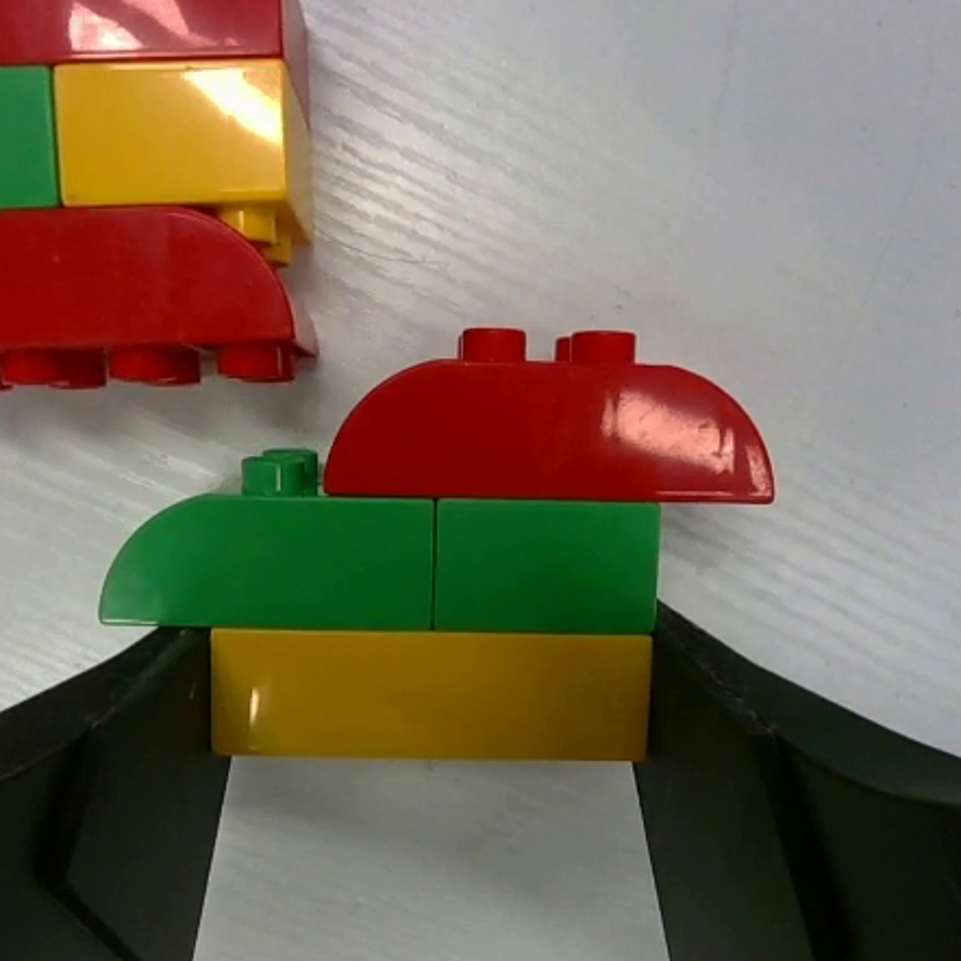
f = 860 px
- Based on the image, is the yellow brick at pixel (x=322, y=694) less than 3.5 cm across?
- Yes
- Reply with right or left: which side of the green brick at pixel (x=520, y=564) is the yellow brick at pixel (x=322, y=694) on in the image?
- Left
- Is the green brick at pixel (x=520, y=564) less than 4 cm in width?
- Yes
